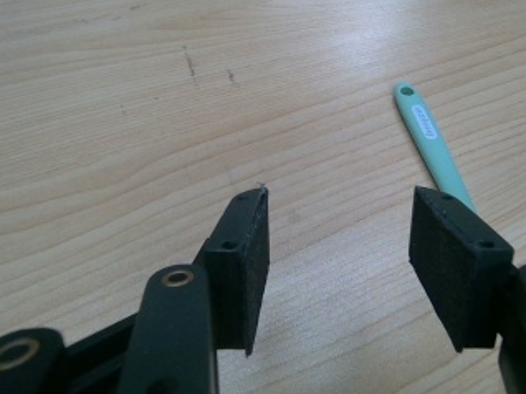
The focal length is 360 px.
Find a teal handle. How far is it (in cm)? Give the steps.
Location: (417, 118)
Edges: (421, 155), (446, 142)
Size in pixels = sqrt((446 - 421)**2 + (155 - 142)**2) = 28 px
Actual size ~ 1.5 cm
Depth = focal length * actual size / size in pixels = 360 * 1.5 / 28 = 19.3 cm
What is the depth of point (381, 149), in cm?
18.9
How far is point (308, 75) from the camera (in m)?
0.217
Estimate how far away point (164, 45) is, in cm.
22.9
